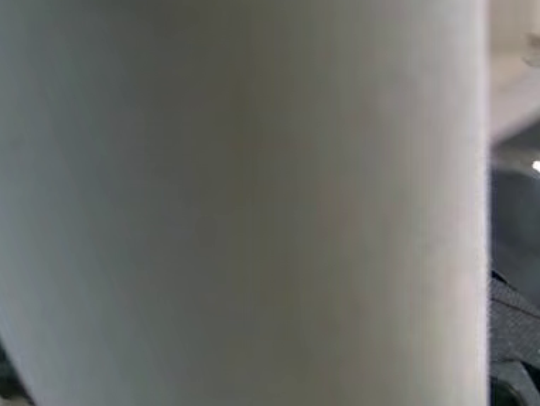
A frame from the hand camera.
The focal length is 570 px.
What's the range from the camera to the surface at [127, 235]? Round it.
Answer:
5 centimeters
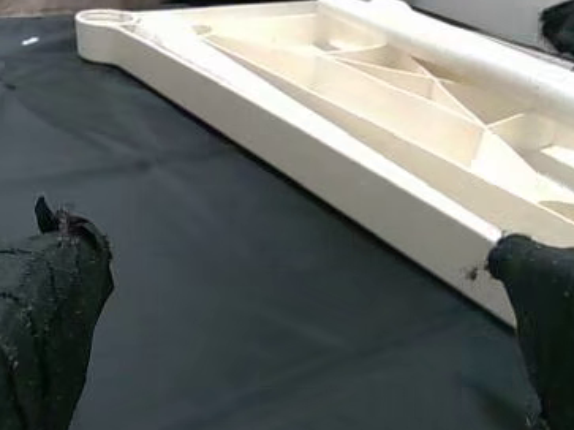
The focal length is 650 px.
What's the range from the camera to the surface at [329, 215]? Round it.
Answer:
36 centimeters
